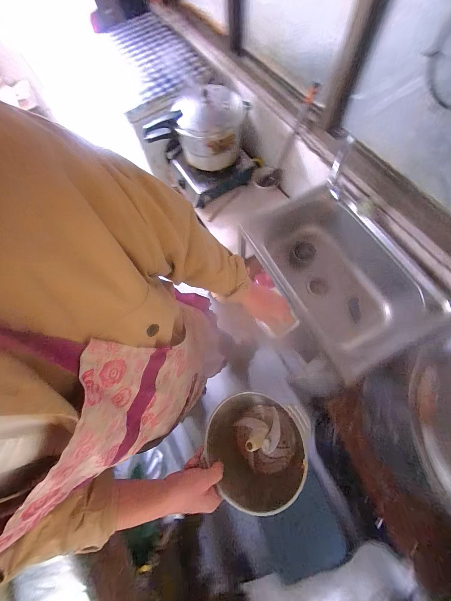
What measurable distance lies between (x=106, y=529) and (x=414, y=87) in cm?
119.9

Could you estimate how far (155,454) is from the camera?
46.66 inches

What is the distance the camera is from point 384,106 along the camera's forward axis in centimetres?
71.9

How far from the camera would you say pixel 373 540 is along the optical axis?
82.3 cm

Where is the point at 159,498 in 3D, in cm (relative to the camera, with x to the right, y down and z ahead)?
(-10.8, 32.6, 37.8)

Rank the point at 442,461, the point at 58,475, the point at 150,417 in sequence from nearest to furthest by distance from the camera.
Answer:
the point at 58,475
the point at 150,417
the point at 442,461

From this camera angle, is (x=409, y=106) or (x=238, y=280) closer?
(x=238, y=280)

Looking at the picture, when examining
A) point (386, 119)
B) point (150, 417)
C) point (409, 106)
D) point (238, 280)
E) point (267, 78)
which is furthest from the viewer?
point (267, 78)

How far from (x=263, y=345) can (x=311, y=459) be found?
57.2 cm

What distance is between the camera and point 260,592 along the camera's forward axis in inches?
32.46

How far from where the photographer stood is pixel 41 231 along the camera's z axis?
0.506ft

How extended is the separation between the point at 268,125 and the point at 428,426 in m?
1.27

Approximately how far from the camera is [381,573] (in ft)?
2.43

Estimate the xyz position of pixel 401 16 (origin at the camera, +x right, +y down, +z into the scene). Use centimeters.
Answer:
(45.4, -73.1, 59.2)

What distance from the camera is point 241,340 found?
1383 mm

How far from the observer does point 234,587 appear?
2.859 feet

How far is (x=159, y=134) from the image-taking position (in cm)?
99.2

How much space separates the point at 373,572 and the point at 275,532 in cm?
36.5

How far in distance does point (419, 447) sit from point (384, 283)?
50.5cm

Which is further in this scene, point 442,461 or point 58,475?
point 442,461

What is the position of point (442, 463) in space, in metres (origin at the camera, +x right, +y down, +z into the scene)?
(0.551, 0.415, 0.583)

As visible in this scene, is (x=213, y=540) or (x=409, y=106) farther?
(x=213, y=540)

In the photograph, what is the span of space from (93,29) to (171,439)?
2454 millimetres
